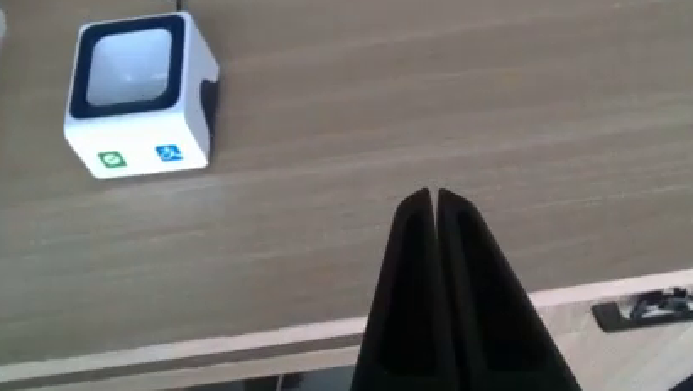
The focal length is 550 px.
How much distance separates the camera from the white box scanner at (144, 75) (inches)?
That's 15.8 inches.
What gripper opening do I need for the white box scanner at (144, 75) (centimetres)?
Somewhere near 10.7 centimetres.
